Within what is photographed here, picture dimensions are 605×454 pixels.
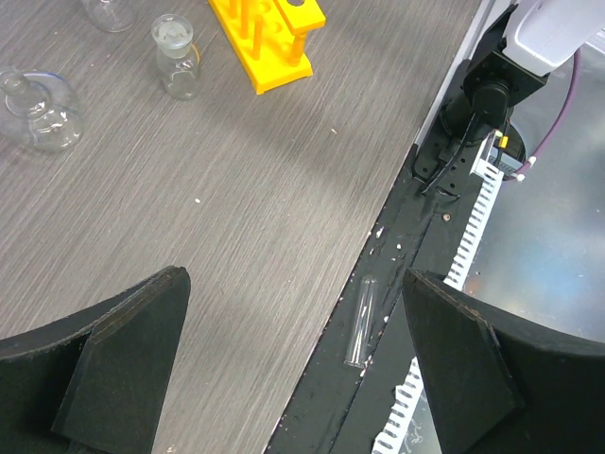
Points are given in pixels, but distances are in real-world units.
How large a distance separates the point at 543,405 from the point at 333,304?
0.35m

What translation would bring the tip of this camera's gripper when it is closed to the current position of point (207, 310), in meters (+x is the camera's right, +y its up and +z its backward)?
(-0.097, -0.067, -0.238)

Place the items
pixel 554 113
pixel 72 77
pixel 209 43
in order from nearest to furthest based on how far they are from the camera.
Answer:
pixel 72 77 < pixel 209 43 < pixel 554 113

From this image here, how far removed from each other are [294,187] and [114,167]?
199 millimetres

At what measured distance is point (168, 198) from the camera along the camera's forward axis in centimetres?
40.7

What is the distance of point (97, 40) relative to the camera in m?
0.43

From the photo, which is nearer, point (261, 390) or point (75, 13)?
point (261, 390)

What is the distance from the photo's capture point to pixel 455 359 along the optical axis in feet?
0.33

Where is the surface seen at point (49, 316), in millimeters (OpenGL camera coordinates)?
(-249, -86, -360)

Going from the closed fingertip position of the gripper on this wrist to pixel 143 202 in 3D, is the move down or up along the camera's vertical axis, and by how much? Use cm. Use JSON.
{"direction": "up", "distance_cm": 4.7}

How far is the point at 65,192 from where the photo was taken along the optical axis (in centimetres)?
38.9

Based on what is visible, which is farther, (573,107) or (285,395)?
(573,107)

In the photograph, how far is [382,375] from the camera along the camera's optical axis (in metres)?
0.40

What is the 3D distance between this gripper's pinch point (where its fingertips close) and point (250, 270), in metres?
0.26

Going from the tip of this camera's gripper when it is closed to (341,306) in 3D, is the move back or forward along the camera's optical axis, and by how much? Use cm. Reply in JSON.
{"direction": "forward", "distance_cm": 26.3}

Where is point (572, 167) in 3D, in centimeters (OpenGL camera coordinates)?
(37.5, 8.5, -51.2)

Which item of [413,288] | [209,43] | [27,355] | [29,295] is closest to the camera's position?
[27,355]

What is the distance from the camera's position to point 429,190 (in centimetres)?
44.7

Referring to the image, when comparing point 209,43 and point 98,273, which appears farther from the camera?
point 209,43

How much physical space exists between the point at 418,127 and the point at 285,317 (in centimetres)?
29.6

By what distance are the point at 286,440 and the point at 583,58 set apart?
2.228ft

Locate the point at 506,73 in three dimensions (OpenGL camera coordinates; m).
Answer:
(0.196, 0.150, -0.355)

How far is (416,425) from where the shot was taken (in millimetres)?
397

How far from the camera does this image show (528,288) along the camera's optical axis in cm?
45.8

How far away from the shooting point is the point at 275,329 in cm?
39.5

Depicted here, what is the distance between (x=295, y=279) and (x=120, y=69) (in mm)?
318

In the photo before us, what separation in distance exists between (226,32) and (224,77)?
0.196ft
